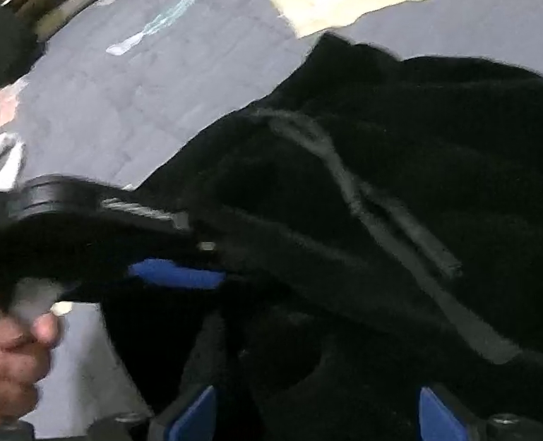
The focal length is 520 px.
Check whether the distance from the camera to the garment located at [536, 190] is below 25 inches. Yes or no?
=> yes
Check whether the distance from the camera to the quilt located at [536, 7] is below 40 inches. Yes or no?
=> yes
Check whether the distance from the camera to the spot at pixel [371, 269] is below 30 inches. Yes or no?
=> yes
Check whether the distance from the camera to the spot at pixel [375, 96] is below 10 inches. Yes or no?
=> no
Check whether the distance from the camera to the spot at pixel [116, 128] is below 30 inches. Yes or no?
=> yes
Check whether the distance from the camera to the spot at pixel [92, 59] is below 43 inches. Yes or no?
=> yes
